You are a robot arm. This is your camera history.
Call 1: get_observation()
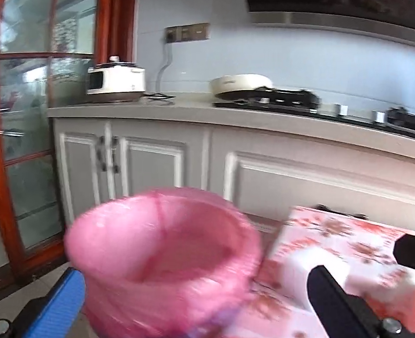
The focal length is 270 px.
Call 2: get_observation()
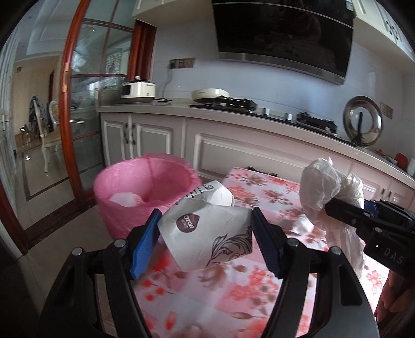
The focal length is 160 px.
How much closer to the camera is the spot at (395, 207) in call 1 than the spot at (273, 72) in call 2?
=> 0.382 metres
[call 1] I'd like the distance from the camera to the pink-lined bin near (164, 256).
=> 0.454 metres
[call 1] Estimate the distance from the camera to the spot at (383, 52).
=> 0.888 metres
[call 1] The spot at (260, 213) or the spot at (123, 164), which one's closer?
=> the spot at (260, 213)
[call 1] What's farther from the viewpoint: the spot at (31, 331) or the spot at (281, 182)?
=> the spot at (281, 182)
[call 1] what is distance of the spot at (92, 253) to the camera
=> 0.359 metres
